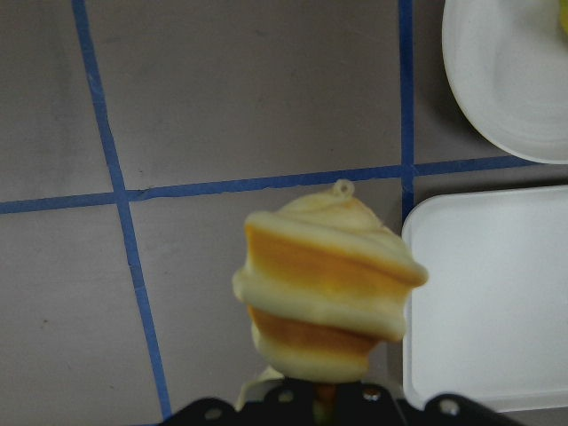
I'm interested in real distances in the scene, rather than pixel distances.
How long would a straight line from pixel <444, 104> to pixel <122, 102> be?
25.3 cm
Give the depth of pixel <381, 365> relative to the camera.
39.6 cm
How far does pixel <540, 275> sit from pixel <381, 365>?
16.5 cm
